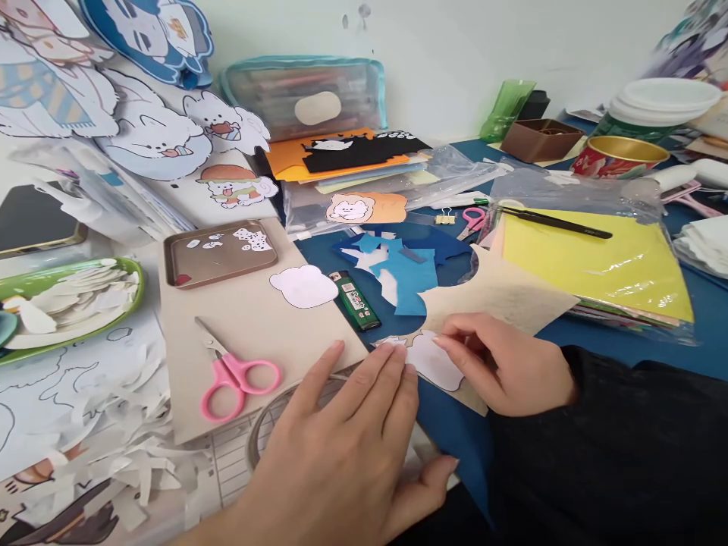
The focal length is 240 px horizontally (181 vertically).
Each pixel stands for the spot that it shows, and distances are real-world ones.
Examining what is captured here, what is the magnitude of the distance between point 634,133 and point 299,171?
1.872 ft

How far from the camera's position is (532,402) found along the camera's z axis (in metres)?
0.133

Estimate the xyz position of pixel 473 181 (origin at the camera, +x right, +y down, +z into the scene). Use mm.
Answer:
(125, -140, 265)

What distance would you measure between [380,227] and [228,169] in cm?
17.6

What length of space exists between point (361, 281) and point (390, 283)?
0.033 m

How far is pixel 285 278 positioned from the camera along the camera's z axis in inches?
9.14

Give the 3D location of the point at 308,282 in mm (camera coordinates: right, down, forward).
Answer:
(-52, 12, 231)

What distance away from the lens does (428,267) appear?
254 millimetres

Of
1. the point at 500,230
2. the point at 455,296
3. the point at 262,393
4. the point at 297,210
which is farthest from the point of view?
the point at 297,210

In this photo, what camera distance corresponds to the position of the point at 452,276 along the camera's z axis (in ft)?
0.868

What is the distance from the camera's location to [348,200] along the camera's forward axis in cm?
25.2

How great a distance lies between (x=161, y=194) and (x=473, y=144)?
0.572 m

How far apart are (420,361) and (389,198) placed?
0.207m

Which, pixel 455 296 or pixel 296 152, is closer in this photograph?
pixel 455 296

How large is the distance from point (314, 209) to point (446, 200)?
0.617ft

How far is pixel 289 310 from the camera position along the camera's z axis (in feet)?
0.710

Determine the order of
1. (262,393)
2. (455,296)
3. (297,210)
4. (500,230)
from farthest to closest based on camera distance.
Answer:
(297,210) → (500,230) → (455,296) → (262,393)

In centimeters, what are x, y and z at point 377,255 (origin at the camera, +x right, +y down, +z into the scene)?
(1.5, -2.6, 26.1)

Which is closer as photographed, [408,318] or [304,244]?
[408,318]

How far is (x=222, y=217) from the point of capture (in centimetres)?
29.0

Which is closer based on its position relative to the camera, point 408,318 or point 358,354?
point 358,354

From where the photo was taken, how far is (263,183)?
263mm

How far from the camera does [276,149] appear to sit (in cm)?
31.0
